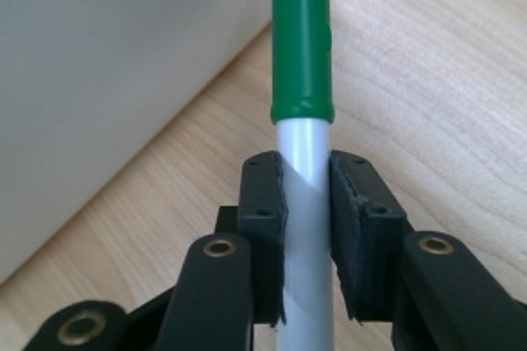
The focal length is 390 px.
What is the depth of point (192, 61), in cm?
13.2
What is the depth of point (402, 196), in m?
0.144
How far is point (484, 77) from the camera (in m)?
0.149
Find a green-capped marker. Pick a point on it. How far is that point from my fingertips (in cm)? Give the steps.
Where the fingertips would meet: at (301, 178), depth: about 11.2 cm
Green-capped marker: at (303, 40), depth: about 10.0 cm
Ahead = object depth - fingertip depth = 10.0 - 11.2 = -1.2 cm
Right of the fingertips: about 0.0 cm
Down from the fingertips: about -3.6 cm
Distance = sqrt(ahead^2 + right^2 + down^2) = sqrt((-1.2)^2 + 0.0^2 + (-3.6)^2) = 3.8 cm
